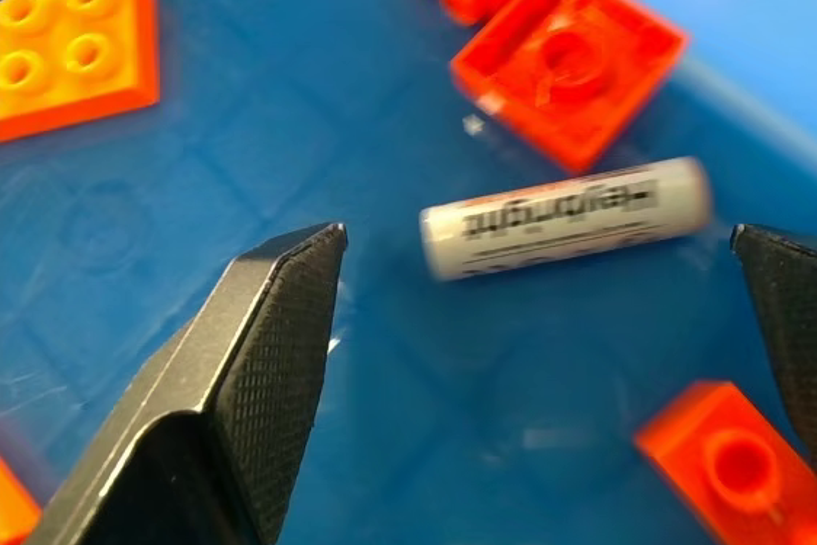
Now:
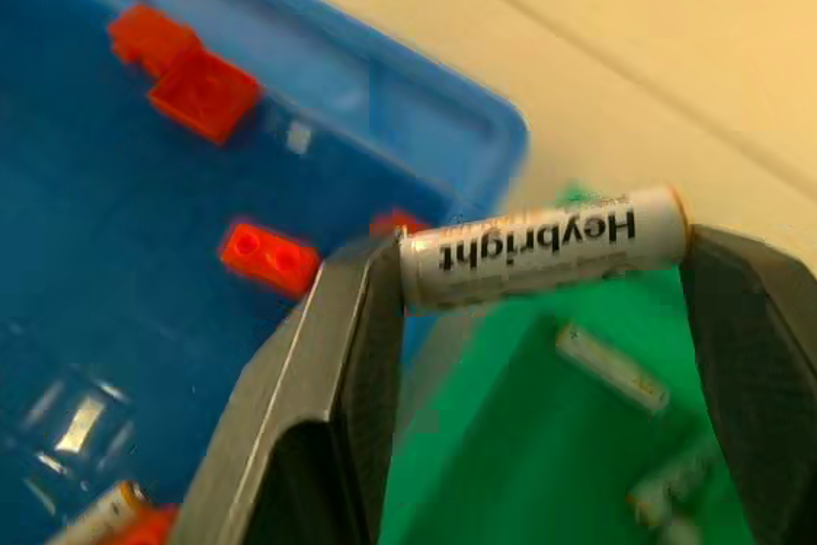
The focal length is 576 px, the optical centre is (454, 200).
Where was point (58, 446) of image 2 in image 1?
out of view
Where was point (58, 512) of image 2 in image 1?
out of view
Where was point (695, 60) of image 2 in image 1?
out of view
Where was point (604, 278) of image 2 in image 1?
on the gripper
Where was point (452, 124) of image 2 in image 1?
out of view
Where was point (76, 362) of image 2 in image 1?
out of view
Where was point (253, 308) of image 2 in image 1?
out of view
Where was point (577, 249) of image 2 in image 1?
moved
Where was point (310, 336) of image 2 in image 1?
on the gripper
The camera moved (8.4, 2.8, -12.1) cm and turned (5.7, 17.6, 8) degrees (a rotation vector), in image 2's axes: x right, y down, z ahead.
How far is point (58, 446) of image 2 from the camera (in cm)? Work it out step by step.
Same point in image 1: out of view, so can't triangulate
Estimated depth ≈ 18.4 cm
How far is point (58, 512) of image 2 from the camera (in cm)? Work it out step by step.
Same point in image 1: out of view, so can't triangulate
Estimated depth ≈ 17.7 cm
